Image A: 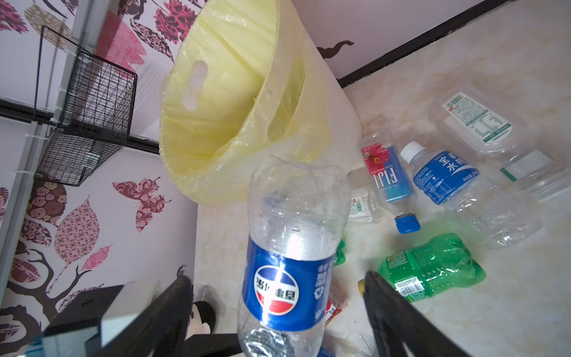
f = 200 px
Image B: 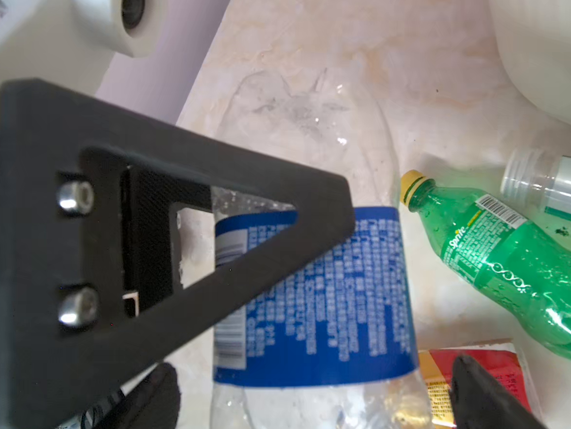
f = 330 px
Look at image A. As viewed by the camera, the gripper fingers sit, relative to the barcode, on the left.
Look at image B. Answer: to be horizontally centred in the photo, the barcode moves left.
